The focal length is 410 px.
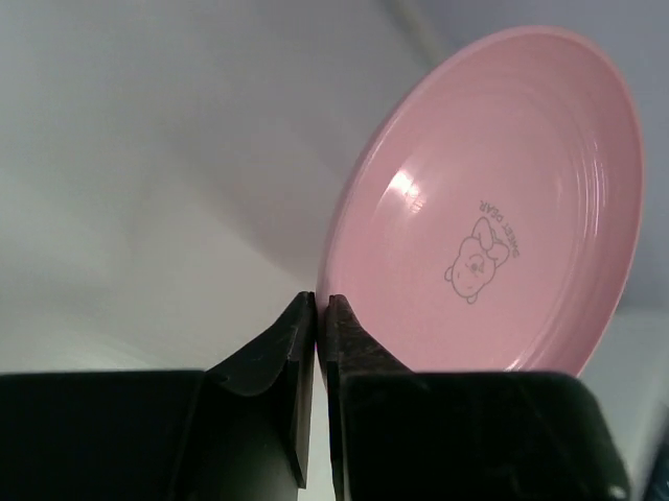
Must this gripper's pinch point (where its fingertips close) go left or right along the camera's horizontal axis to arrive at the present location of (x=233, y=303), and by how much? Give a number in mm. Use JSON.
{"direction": "left", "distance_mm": 53}

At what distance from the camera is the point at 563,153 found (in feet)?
0.60

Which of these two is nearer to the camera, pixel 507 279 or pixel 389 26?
pixel 507 279

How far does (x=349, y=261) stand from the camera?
13.6 cm

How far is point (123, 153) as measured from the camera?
0.626ft

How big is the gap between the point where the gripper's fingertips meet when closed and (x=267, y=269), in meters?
0.10

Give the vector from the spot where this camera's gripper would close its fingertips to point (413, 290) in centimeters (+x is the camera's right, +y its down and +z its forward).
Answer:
(3.5, -0.3, 0.6)

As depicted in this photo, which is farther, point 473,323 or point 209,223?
point 209,223

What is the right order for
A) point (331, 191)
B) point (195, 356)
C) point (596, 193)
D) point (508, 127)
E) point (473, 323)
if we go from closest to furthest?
point (508, 127) → point (473, 323) → point (596, 193) → point (195, 356) → point (331, 191)

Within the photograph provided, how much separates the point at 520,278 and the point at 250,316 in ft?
0.48

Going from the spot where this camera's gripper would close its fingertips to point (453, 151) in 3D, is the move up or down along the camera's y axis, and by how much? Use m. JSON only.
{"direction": "up", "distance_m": 0.054}

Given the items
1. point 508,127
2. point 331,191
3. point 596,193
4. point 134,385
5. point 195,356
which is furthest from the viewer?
point 331,191

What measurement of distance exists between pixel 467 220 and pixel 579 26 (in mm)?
211

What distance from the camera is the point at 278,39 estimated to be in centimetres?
23.5

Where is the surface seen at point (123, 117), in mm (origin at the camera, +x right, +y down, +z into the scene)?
(-100, -65, 189)

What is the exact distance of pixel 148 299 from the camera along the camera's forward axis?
207mm

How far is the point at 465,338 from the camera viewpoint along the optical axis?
179 millimetres

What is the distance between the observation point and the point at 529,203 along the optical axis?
181 millimetres

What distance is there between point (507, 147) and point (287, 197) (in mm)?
127

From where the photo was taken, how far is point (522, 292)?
0.637 ft

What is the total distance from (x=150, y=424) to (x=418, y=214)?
0.13 meters

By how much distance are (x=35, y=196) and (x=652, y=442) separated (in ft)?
1.49

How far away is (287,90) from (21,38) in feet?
0.41

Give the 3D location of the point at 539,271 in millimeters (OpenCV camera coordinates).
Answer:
(99, 8, 198)

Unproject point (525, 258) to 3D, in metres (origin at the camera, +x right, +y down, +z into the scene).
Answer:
(0.087, 0.001, 0.190)

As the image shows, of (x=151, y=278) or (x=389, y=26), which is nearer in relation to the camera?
(x=151, y=278)

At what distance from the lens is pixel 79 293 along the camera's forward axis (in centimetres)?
18.9
